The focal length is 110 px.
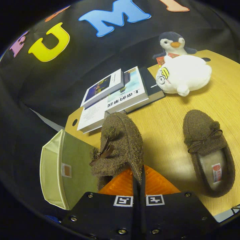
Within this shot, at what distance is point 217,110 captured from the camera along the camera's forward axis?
212 mm

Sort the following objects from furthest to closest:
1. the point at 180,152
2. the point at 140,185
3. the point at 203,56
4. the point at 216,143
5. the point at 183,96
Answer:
the point at 203,56 > the point at 183,96 > the point at 180,152 > the point at 216,143 > the point at 140,185

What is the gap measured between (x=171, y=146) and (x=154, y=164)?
7.1 centimetres

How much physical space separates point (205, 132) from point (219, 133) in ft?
0.10

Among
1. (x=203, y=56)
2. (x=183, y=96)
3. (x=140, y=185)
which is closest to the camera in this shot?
(x=140, y=185)

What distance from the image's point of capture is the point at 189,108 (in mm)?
274

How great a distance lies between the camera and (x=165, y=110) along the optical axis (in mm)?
322

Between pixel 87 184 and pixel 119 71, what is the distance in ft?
1.76

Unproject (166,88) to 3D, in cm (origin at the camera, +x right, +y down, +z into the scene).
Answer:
(14.7, -12.1, 31.6)

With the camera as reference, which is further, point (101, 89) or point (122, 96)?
point (101, 89)

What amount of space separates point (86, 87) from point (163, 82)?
57.8cm

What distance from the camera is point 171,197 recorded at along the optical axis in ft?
0.18

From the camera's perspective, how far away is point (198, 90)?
0.28m

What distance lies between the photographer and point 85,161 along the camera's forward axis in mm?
304

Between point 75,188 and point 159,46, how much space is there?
2.688ft

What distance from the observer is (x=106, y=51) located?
0.53 m

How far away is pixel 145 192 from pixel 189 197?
0.128 ft

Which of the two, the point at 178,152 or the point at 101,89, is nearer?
the point at 178,152

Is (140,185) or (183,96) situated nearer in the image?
(140,185)

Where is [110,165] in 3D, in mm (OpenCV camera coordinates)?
(-14, 67, 132)

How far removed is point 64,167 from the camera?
228mm

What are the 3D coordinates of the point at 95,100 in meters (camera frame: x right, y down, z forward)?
(-0.109, -0.100, 0.473)

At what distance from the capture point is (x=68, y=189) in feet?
0.62
